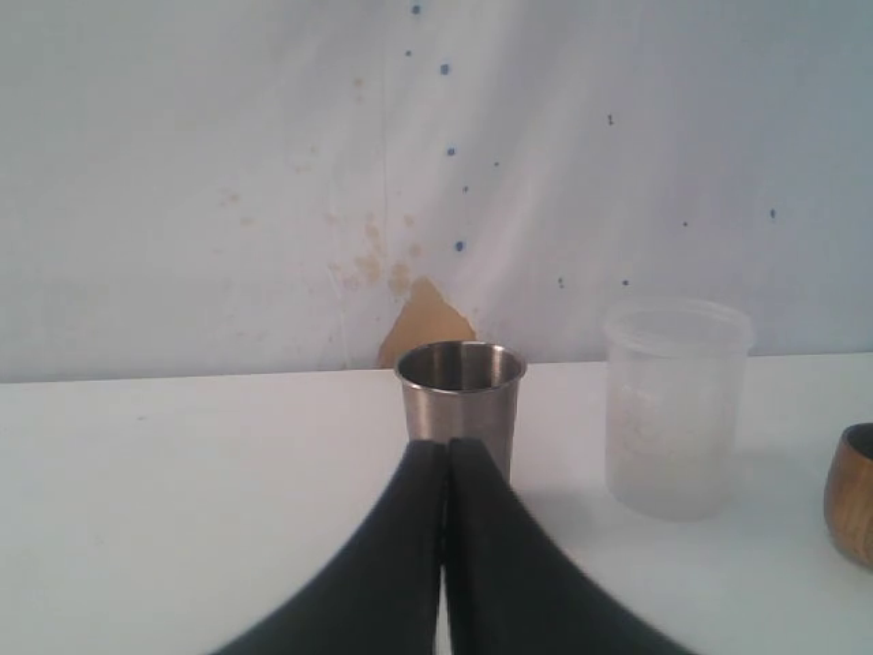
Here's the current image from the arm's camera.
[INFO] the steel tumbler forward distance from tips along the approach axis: 25.4 centimetres
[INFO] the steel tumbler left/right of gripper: right
